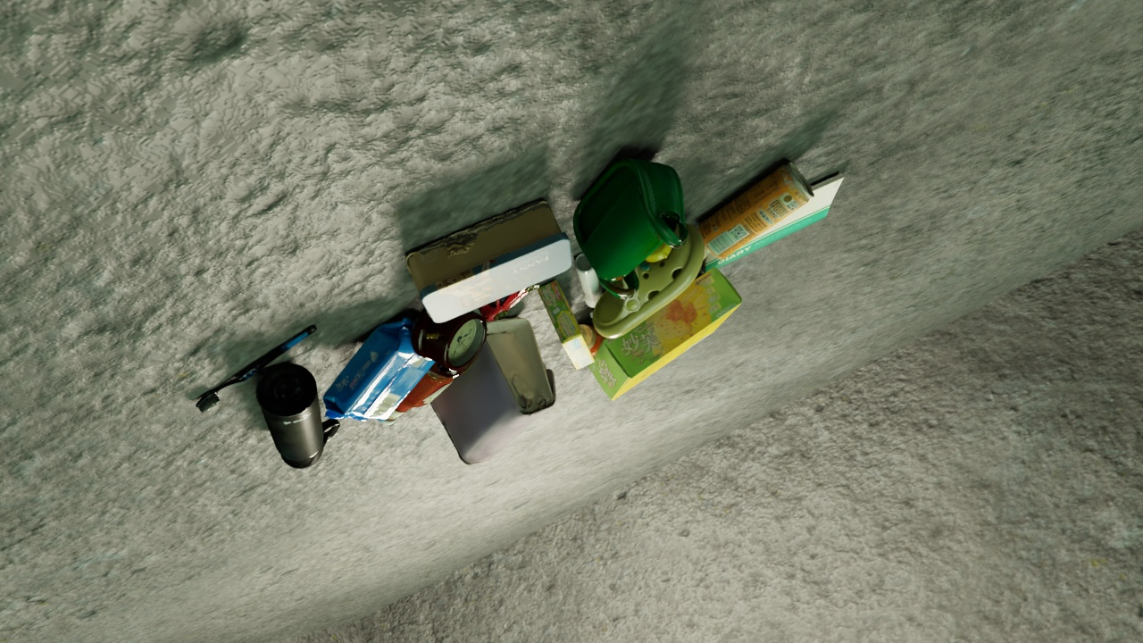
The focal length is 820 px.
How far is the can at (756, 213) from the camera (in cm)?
106.4
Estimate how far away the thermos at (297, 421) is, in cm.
106.4
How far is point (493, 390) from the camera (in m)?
1.11
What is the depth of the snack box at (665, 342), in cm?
121.8
